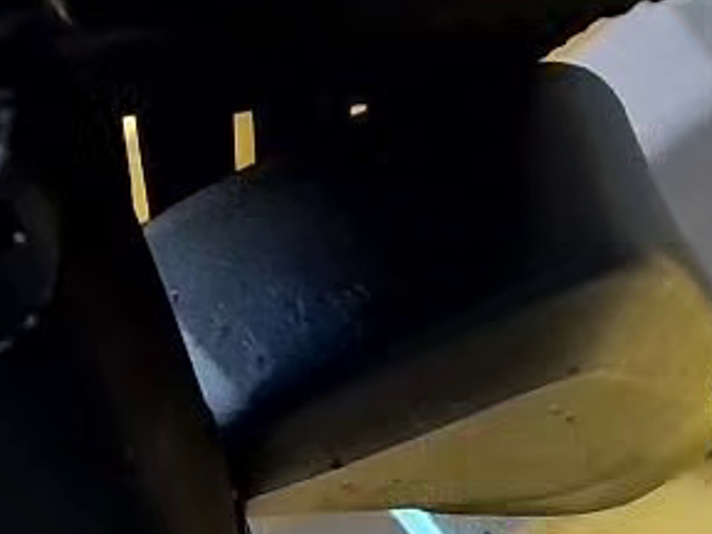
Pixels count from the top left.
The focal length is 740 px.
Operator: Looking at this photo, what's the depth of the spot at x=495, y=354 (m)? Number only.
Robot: 0.083
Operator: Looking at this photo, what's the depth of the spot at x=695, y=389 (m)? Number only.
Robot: 0.114
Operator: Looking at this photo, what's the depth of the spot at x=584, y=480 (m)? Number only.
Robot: 0.116
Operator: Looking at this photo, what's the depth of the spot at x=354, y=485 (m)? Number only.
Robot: 0.083
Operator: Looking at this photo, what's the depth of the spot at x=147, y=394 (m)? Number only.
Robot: 0.061
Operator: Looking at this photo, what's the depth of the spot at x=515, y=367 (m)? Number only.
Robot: 0.084
